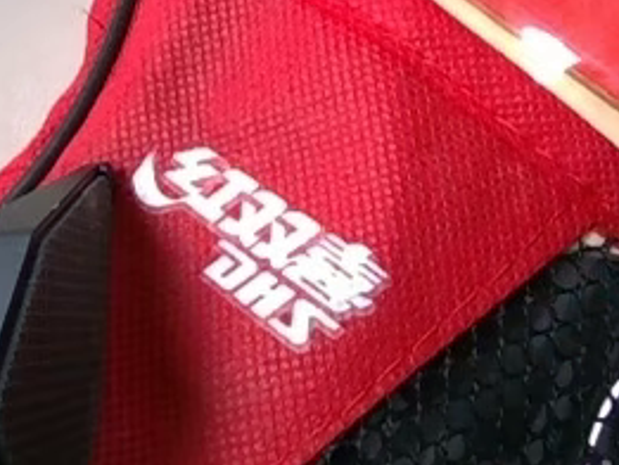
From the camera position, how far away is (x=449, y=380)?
136mm

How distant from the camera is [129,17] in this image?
6.26 inches

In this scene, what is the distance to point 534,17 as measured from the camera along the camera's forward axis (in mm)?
144

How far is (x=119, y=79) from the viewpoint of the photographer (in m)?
0.152

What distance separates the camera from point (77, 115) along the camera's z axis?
15.2cm

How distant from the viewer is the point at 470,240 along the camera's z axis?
0.138 m

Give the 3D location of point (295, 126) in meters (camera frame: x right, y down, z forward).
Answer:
(-0.002, -0.016, 0.143)

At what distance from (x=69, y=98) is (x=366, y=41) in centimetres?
5.0

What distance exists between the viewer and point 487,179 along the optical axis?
139 mm

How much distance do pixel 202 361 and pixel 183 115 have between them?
1.47 inches

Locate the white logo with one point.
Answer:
(276, 236)

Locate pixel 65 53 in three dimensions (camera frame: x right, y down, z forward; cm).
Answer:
(-4.2, -3.1, 16.2)

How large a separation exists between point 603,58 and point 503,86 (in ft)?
0.055

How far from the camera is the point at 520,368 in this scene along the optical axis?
0.440ft

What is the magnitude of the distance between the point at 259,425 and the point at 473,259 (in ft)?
0.127
